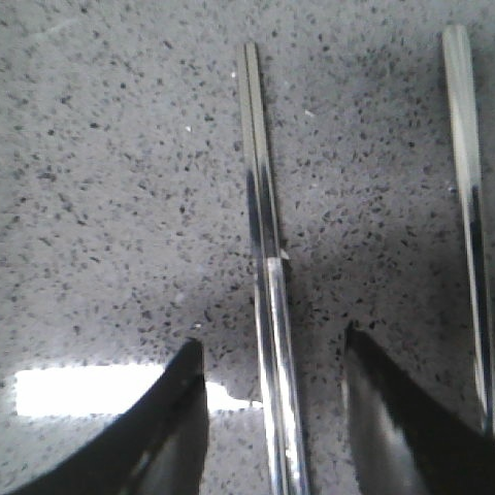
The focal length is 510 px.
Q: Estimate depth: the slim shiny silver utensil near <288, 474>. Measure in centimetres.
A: 17
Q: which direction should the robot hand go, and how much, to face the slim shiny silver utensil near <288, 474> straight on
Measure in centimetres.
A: 0 to the right; 6 down
